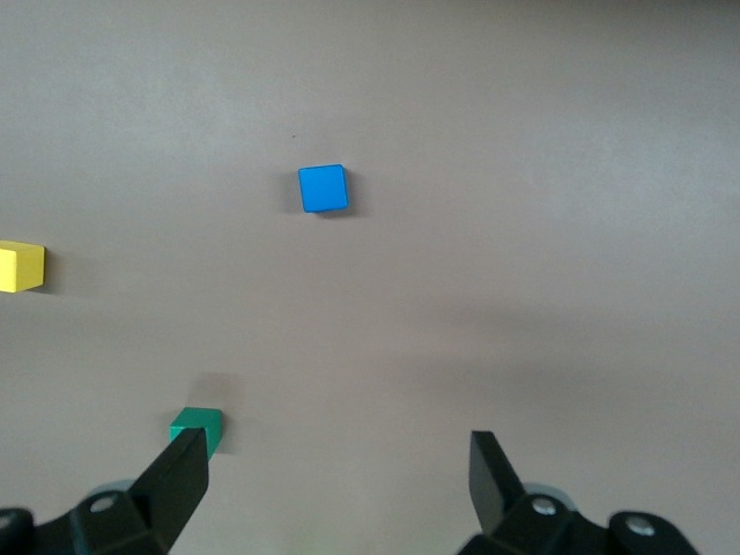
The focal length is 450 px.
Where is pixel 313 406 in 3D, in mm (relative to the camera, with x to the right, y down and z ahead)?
(-80, 172, 606)

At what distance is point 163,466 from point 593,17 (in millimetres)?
624

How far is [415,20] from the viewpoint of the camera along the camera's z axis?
516 mm

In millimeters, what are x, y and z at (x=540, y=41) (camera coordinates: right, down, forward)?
(198, -282, 525)

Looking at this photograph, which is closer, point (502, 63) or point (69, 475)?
point (502, 63)

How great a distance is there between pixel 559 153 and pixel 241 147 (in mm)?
390

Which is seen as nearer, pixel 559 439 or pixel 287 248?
pixel 287 248

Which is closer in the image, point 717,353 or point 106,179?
point 106,179

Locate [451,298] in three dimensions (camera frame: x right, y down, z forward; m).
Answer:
(0.102, 0.026, 0.583)

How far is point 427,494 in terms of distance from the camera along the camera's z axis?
0.64 meters

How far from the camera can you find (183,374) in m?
0.59

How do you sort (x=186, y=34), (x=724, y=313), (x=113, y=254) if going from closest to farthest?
(x=186, y=34) → (x=113, y=254) → (x=724, y=313)

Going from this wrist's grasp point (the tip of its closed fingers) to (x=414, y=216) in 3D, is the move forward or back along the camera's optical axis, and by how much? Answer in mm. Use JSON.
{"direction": "forward", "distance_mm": 397}

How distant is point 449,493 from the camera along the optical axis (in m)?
0.64

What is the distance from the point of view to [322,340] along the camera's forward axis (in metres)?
0.59

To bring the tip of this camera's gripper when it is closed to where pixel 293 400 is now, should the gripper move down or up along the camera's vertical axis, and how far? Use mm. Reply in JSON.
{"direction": "down", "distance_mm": 104}

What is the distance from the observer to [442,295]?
0.58 meters

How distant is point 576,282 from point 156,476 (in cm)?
57.0

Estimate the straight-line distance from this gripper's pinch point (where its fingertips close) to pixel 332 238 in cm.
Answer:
41.6

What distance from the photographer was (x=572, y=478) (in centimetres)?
64.1

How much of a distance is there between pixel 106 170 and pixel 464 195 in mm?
437

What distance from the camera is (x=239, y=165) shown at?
0.54 metres

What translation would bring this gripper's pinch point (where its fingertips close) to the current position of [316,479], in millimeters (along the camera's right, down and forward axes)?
(-69, 222, 464)

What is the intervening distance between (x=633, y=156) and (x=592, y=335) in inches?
9.29

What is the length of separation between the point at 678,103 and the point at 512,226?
0.814ft

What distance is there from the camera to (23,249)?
1.711ft

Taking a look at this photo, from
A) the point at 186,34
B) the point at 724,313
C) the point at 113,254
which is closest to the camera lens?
the point at 186,34
